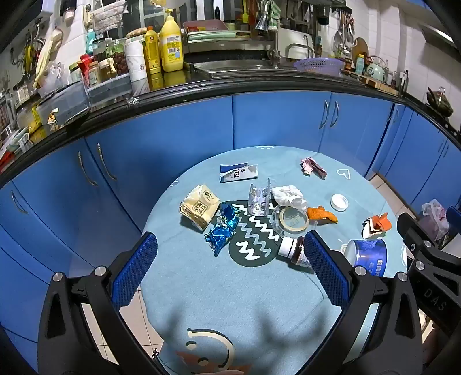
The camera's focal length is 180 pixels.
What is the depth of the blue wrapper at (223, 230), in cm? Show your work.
Physical size ≈ 3.3 cm
Opposite edges: (214, 226), (232, 235)
Size in pixels = √((232 - 214)² + (235 - 226)²) = 20 px
Depth = focal length · physical size / size in pixels = 180 · 3.3 / 20 = 29.7 cm
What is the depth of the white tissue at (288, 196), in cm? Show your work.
Physical size ≈ 4.0 cm
Opposite edges: (286, 206), (292, 185)
Size in pixels = √((292 - 286)² + (206 - 185)²) = 22 px
Depth = focal length · physical size / size in pixels = 180 · 4.0 / 22 = 32.7 cm
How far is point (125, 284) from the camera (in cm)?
6.5
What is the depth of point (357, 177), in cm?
39.1
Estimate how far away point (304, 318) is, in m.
0.183
